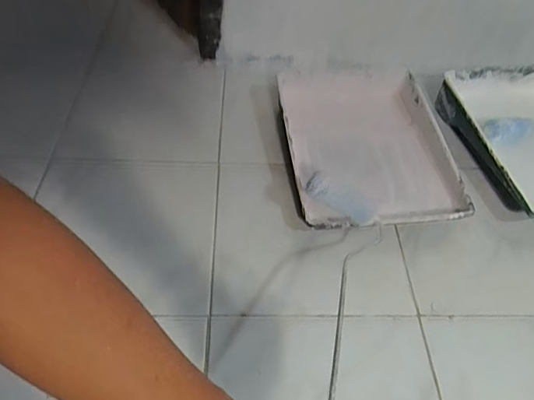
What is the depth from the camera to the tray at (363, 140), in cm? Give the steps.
Opposite edges: (278, 75), (473, 213)
Actual size across the line of sight ≈ 44.6 cm
Size in pixels = √((473 - 278)² + (213 - 75)²) = 239 px
Focal length ≈ 440 px
Depth = focal length × actual size / size in pixels = 440 × 44.6 / 239 = 82.1 cm
